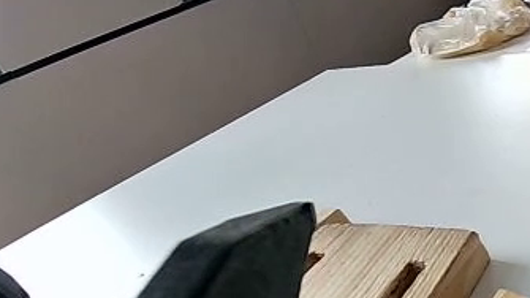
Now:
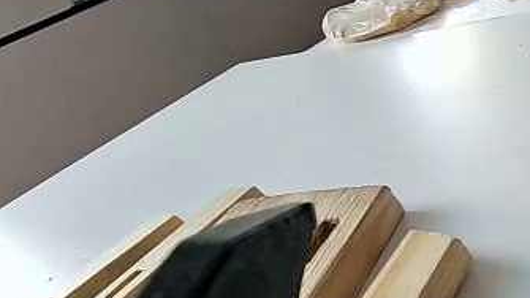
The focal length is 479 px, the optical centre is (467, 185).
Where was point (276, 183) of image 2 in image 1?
[359, 207]
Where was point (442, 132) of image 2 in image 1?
out of view
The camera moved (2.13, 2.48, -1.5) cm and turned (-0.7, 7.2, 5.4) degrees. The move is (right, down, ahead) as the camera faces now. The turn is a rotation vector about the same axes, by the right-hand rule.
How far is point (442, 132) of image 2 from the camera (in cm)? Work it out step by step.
Same point in image 1: out of view, so can't triangulate
Depth by eye ≈ 38.2 cm
